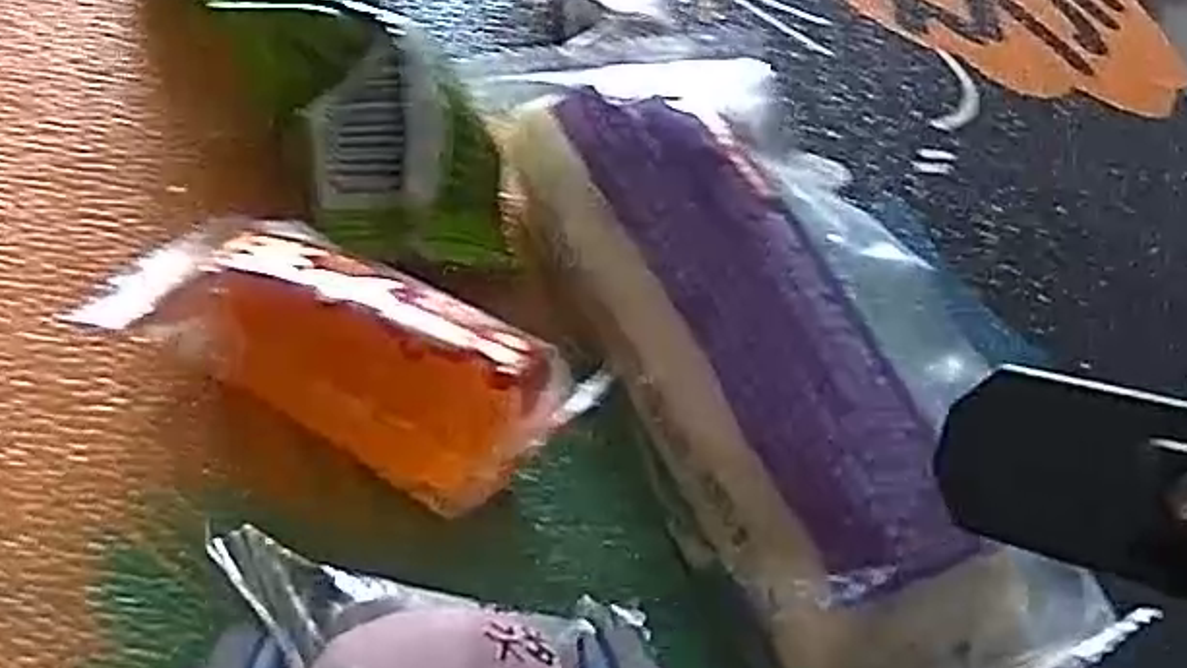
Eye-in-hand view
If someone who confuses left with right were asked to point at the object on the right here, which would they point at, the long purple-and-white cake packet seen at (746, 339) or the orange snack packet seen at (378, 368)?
The orange snack packet

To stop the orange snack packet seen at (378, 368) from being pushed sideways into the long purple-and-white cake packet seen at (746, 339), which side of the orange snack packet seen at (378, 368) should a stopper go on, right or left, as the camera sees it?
Right

